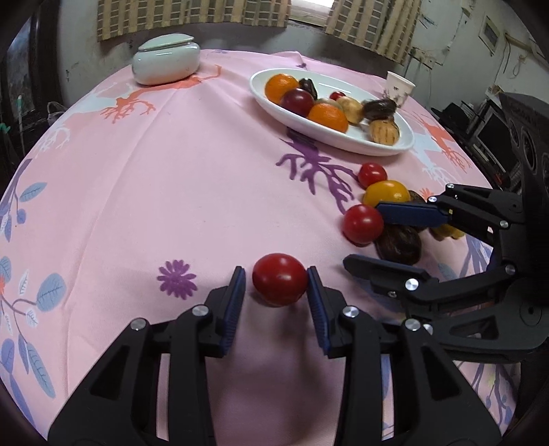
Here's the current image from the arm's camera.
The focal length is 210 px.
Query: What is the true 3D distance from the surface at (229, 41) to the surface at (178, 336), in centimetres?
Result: 109.6 cm
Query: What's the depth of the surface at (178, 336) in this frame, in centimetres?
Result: 6.0 cm
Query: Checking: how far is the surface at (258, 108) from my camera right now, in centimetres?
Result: 25.5 cm
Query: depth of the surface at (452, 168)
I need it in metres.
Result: 0.282 m
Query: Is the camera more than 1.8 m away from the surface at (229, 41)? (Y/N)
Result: N
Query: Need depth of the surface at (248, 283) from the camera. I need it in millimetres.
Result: 125 mm
